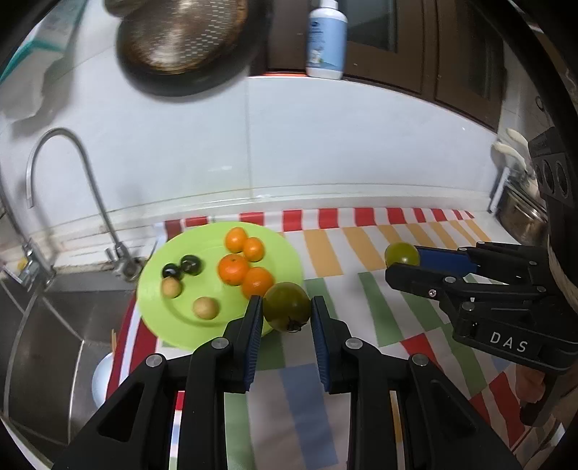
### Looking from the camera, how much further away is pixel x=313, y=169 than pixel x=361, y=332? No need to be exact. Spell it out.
Thirteen centimetres

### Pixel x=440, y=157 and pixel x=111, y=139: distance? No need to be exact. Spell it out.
Sixty-three centimetres

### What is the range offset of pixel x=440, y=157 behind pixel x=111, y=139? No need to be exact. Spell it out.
Thirteen centimetres

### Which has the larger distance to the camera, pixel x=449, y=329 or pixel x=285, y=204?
Pixel x=285, y=204

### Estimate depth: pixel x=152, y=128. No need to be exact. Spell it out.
Twenty-six centimetres

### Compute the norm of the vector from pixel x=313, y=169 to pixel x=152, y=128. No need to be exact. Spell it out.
Twenty-seven centimetres

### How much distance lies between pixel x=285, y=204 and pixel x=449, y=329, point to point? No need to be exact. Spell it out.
Thirty-two centimetres

